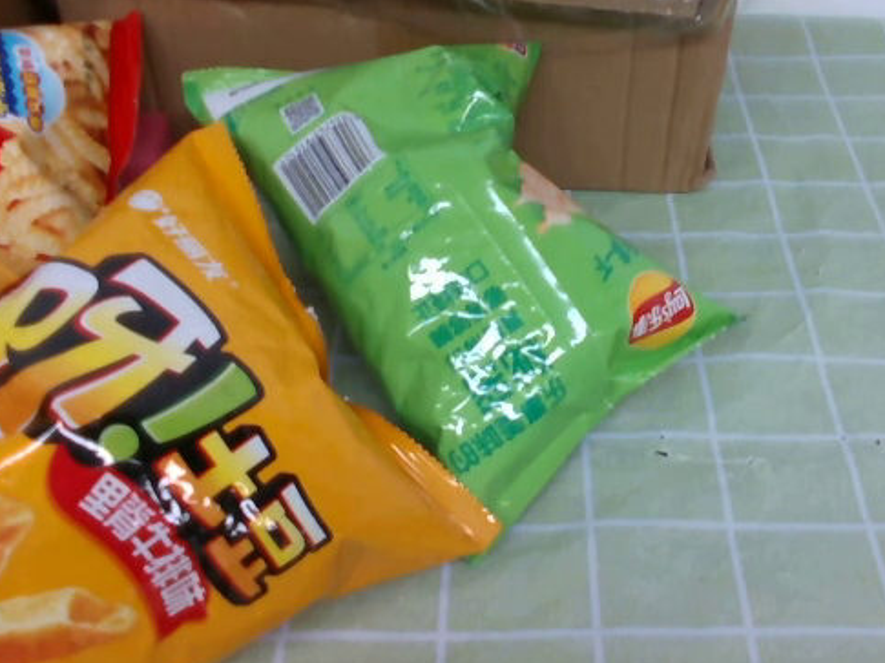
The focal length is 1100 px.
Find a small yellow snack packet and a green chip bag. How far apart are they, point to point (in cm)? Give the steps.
Small yellow snack packet: pixel (188, 490), depth: about 31.3 cm
Green chip bag: pixel (504, 318), depth: about 39.6 cm
Offset across the image: about 9.6 cm
Depth offset = 39.6 - 31.3 = 8.3 cm
Distance = sqrt(offset across the image^2 + depth offset^2) = sqrt(9.6^2 + 8.3^2) = 12.7 cm
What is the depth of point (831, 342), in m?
0.485
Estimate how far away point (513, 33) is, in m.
0.490
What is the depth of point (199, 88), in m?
0.436
